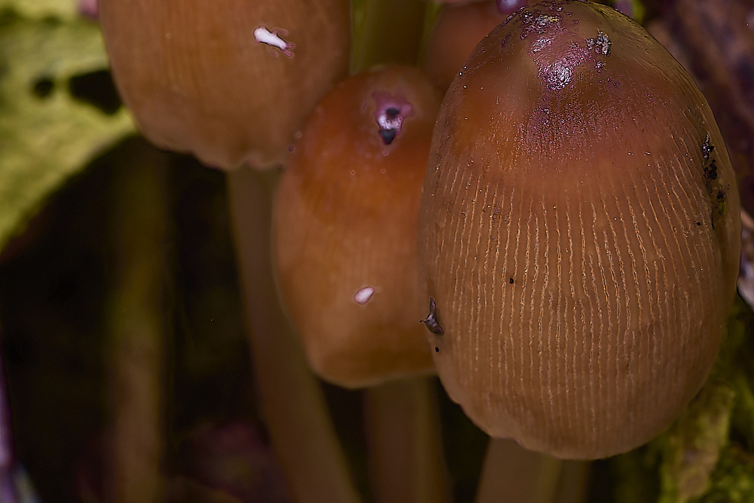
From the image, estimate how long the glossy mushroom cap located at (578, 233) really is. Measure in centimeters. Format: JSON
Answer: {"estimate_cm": 2}
